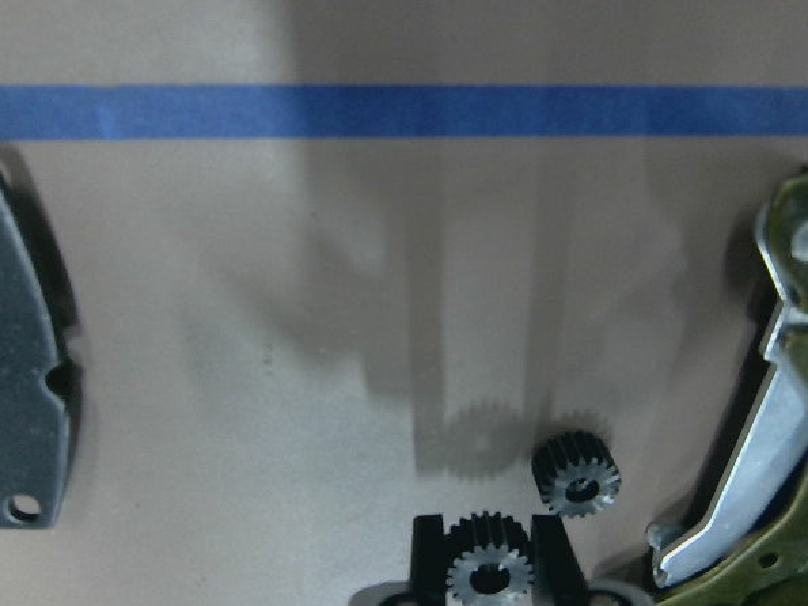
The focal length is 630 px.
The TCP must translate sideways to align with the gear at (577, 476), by 23 mm to the right.
